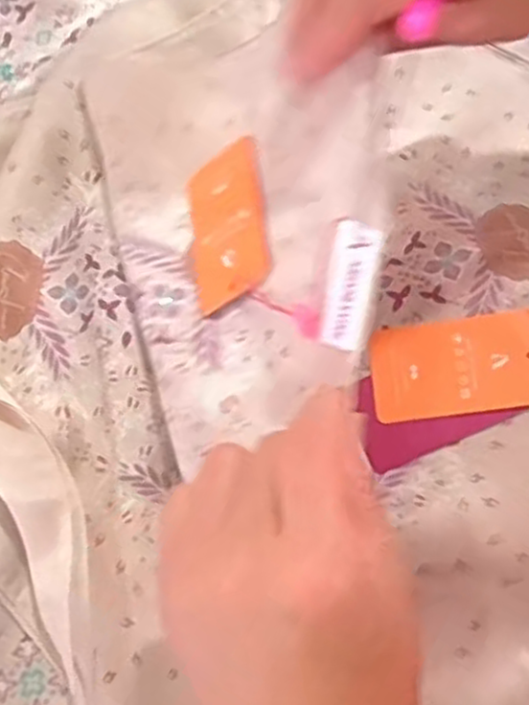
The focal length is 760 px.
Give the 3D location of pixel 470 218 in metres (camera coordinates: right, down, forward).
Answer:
(0.101, -0.066, 0.370)

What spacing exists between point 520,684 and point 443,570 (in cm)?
5.9

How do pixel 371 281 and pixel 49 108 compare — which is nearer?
pixel 371 281

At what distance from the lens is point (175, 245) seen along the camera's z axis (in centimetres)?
37.7

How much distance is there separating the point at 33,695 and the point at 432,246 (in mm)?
278

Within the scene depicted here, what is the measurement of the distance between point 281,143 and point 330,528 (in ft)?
0.60

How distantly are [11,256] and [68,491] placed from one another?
0.13m

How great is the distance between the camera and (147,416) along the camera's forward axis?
1.208 ft

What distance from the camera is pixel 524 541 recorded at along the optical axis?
326 millimetres

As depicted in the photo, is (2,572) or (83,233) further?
(83,233)

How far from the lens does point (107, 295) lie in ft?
1.27

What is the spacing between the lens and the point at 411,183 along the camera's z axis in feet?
1.24

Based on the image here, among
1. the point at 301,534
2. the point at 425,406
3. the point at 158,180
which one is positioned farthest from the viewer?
the point at 158,180

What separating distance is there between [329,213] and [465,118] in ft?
0.45

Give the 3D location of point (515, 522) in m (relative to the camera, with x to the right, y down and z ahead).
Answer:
(0.111, 0.075, 0.328)

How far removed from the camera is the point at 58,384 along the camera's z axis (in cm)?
38.4

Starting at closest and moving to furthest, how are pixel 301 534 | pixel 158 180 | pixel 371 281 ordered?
1. pixel 301 534
2. pixel 371 281
3. pixel 158 180

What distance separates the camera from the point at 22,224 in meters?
0.41

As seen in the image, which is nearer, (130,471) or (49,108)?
(130,471)

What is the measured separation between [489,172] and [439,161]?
1.03 inches

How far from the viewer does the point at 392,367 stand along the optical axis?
357 mm

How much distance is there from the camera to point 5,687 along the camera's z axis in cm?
35.1

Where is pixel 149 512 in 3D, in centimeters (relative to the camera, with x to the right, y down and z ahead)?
(-5.3, 7.5, 35.9)
